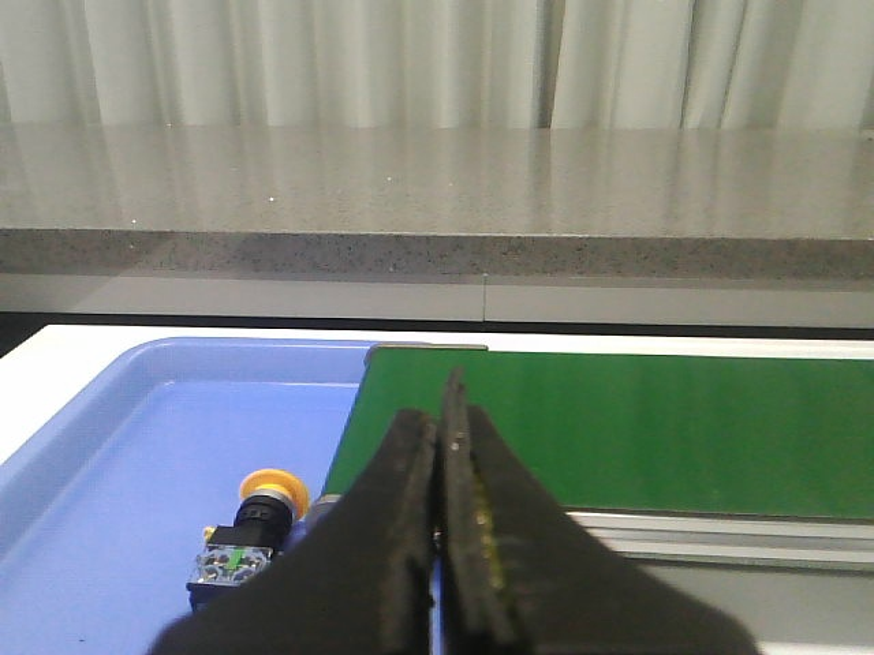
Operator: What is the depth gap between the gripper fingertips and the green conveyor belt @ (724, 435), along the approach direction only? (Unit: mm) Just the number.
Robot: 197
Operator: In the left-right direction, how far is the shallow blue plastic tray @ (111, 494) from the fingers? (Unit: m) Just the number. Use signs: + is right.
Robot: -0.190
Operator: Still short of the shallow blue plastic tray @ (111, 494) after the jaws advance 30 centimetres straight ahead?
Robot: no
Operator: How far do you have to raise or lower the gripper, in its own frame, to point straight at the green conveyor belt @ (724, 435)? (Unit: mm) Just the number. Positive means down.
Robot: 112
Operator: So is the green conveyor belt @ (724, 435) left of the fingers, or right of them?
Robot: right
